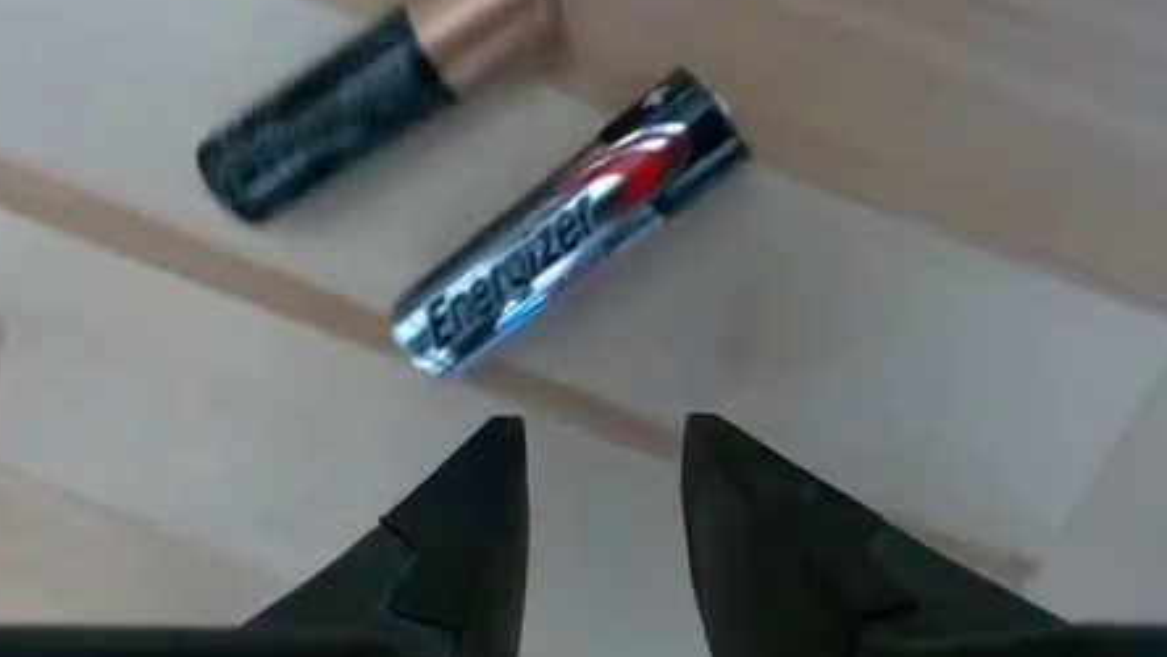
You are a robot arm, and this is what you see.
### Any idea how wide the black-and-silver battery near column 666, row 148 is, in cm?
I'd estimate 1.1 centimeters.

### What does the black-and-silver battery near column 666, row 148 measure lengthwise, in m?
It's about 0.050 meters long.

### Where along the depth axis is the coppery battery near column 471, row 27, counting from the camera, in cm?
Maybe 10.3 centimeters.

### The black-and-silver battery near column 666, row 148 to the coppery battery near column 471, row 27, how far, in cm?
Around 2.8 centimeters, point to point.

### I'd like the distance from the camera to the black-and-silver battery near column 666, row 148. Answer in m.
0.101 meters from the camera.

